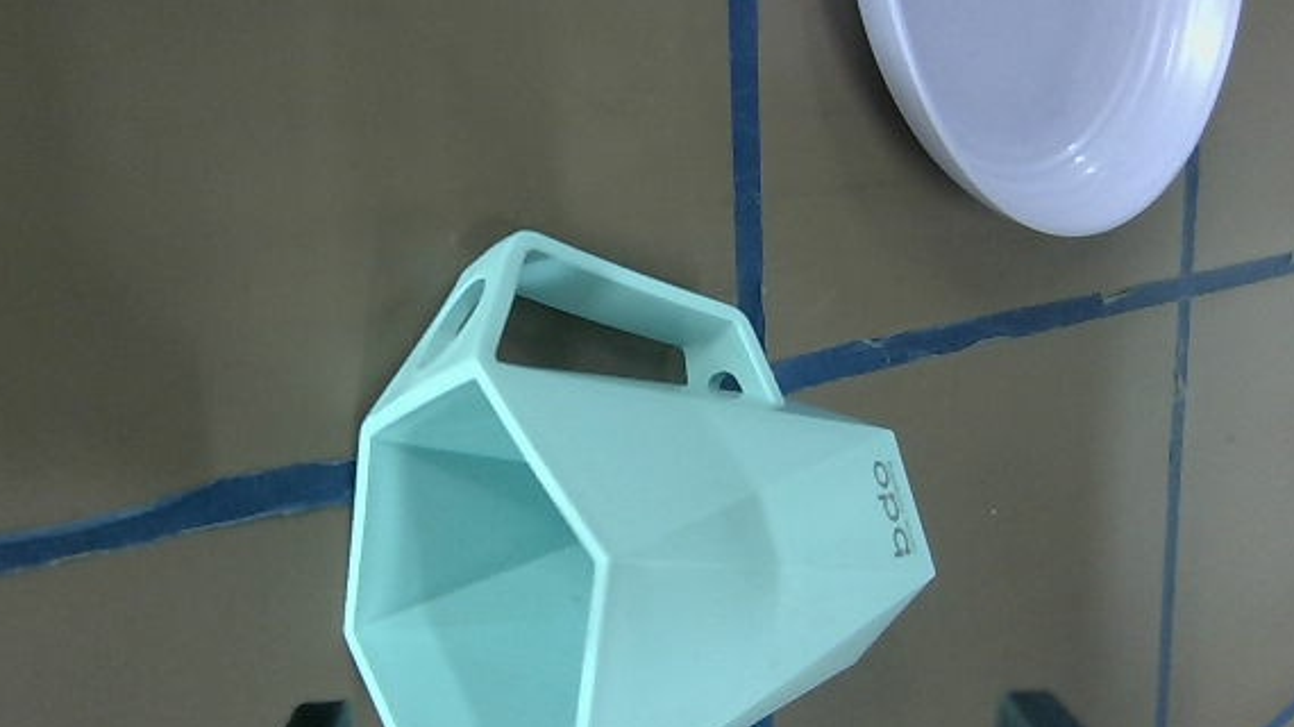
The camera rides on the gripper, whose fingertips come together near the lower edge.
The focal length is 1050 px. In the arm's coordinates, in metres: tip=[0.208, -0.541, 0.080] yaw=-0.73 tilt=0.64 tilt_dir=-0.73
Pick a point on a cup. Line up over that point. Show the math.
Cup: pixel (627, 589)
Where the gripper would land: (632, 699)
Offset right in the image: about -0.001 m
Offset up in the image: about 0.018 m
Image right, in the arm's axes = (cos(yaw), sin(yaw)) = (cos(-0.73), sin(-0.73)) = (0.745, -0.667)
Image up, in the arm's axes = (-sin(yaw), cos(yaw)) = (0.667, 0.745)
Move = offset right * image right + offset up * image up = -0.001 * (0.745, -0.667) + 0.018 * (0.667, 0.745) = (0.011, 0.014) m
New position = tip + move = (0.208, -0.541) + (0.011, 0.014) = (0.219, -0.527) m
Length of the move = sqrt(0.011^2 + 0.014^2) = 0.018 m
Lined up before moving (within 0.02 m)? 0.018 < 0.02, so yes
